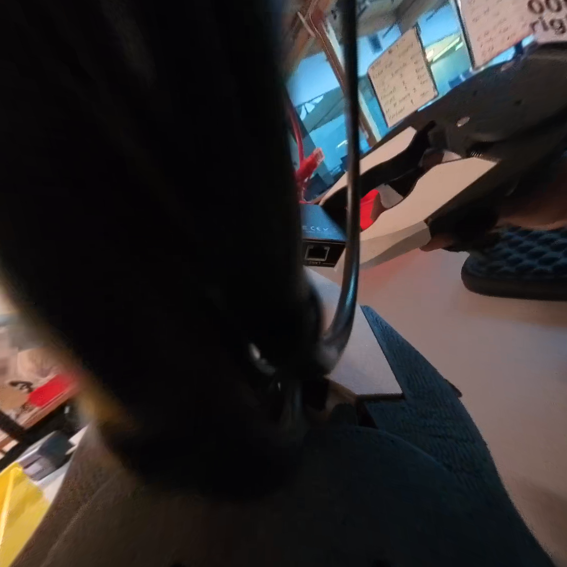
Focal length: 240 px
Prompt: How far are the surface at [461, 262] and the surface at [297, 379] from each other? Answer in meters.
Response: 0.330 meters.

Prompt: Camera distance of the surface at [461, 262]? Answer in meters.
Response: 0.300 meters.

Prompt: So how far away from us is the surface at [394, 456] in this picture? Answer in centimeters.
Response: 4.8 centimeters.

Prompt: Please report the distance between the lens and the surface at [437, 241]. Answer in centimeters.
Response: 13.9 centimeters.

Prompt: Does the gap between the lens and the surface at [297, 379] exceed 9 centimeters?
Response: No.

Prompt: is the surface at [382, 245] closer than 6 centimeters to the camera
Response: No.

